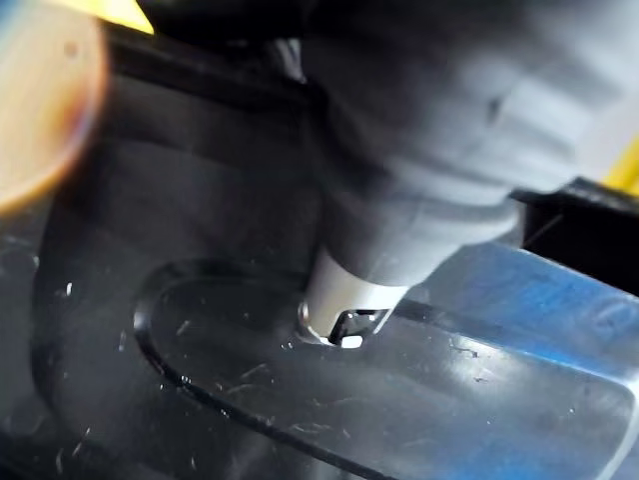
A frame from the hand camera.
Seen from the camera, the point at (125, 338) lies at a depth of 4.9 in.
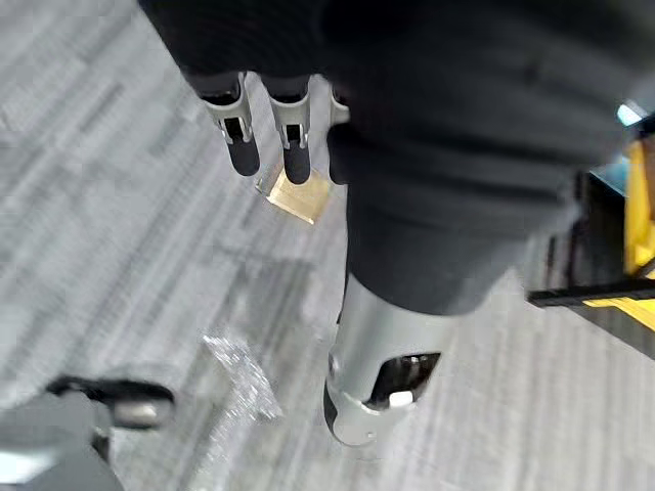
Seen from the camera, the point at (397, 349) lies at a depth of 4.5 in.
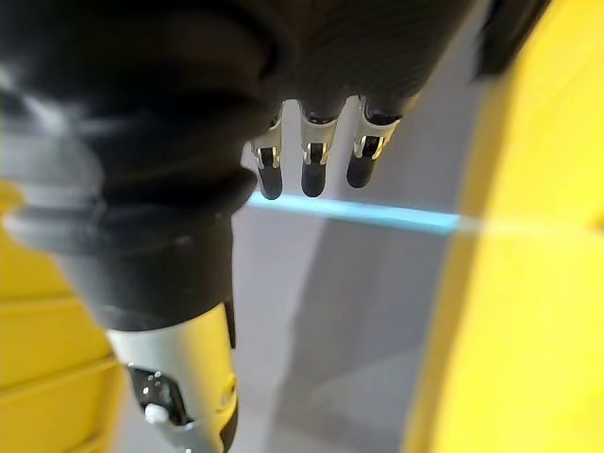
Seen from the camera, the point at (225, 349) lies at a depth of 3.9 in.
